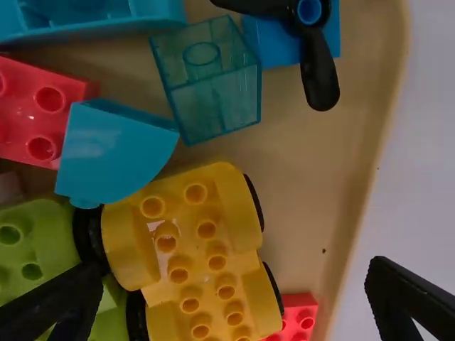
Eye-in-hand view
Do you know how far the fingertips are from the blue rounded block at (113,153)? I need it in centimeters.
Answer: The blue rounded block at (113,153) is 5.7 centimeters away.
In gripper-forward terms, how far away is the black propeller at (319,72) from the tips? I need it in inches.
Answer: 1.3 inches in the pointing direction.
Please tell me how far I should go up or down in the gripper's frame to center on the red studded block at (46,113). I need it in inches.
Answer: The gripper's vertical error to the red studded block at (46,113), expressed in its own frame, is 2.0 inches up.
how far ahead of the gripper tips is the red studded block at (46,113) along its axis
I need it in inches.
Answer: About 0.8 inches, forward only.
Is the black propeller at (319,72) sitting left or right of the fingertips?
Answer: Right.
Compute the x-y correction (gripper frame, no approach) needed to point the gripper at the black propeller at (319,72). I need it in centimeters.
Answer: In gripper coordinates, pointing the fingers straight at the black propeller at (319,72) calls for a shift of 3.0 centimeters right and 6.2 centimeters up.
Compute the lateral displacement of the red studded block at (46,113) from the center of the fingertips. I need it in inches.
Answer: Just about 2.5 inches left.
